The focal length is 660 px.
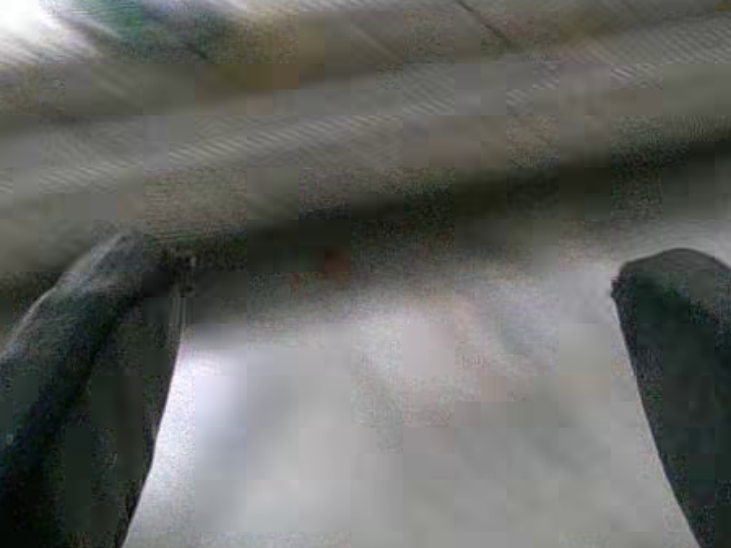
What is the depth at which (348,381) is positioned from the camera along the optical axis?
0.768 m

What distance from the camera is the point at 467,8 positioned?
0.388 metres

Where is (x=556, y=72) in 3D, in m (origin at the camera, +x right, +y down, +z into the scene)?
(0.128, -0.136, 0.444)

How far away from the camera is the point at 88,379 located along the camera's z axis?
0.066m

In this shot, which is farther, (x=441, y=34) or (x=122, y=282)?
(x=441, y=34)

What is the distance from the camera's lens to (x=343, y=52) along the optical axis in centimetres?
37.8

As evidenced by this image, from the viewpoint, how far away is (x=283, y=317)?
782 mm

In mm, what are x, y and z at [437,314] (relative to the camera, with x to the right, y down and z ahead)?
(86, 50, 807)

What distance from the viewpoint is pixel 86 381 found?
66 millimetres

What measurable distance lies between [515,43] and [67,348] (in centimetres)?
39.3

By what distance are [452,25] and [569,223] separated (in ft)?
1.676

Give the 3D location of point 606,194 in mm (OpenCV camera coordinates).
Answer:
(310, -102, 857)

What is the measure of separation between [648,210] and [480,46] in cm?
54.4

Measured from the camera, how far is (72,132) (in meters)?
0.375

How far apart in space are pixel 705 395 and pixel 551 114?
0.443 m

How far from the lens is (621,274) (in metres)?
0.104

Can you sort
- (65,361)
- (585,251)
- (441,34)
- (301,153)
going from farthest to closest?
(585,251)
(301,153)
(441,34)
(65,361)

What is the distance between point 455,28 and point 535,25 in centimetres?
5.2

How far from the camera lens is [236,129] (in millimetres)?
409

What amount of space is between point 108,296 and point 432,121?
1.332 ft

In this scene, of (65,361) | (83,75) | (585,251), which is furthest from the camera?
(585,251)

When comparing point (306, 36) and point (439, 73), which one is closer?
point (306, 36)

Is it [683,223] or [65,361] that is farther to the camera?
[683,223]
